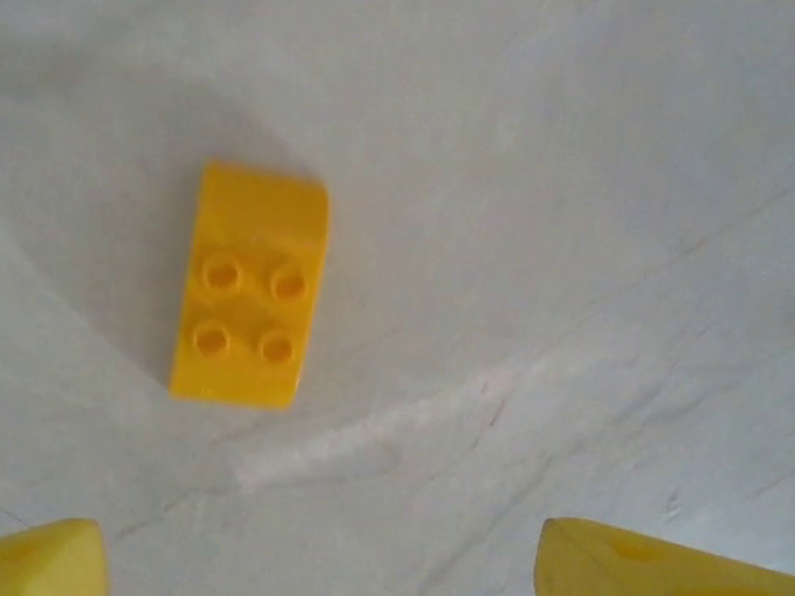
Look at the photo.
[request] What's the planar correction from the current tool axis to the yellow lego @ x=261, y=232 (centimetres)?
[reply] 1.3 centimetres to the left, then 2.2 centimetres up
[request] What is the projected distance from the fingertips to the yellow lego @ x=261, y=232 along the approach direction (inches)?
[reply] 3.0 inches
